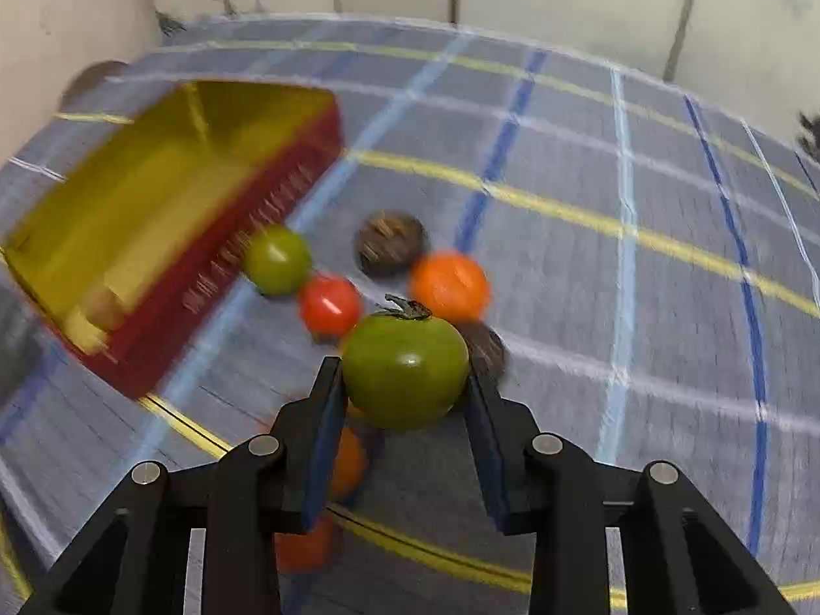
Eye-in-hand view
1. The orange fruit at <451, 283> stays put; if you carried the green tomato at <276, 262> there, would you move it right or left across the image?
right
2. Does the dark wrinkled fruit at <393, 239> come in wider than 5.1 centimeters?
no
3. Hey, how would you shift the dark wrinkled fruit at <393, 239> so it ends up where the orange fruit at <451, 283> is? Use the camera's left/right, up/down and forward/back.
right by 2.7 centimeters; down by 2.2 centimeters; back by 2.6 centimeters
